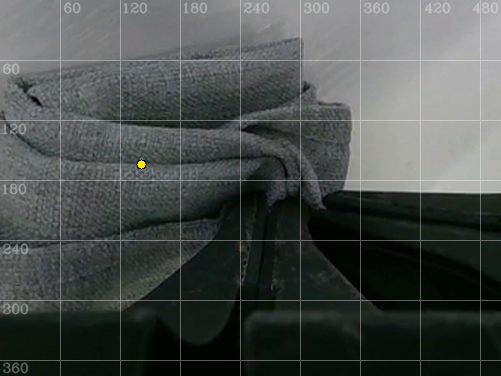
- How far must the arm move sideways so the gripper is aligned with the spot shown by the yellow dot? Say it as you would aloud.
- Left: one inch
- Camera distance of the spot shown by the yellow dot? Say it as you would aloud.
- Five inches
